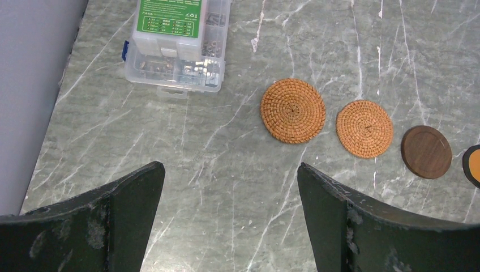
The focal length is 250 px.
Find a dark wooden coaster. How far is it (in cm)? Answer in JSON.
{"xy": [425, 145], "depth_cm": 40.9}
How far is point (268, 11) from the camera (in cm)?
42.6
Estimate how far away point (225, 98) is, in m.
0.388
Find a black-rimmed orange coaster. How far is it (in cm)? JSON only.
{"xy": [470, 160], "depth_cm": 41.9}
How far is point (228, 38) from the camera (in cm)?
40.7
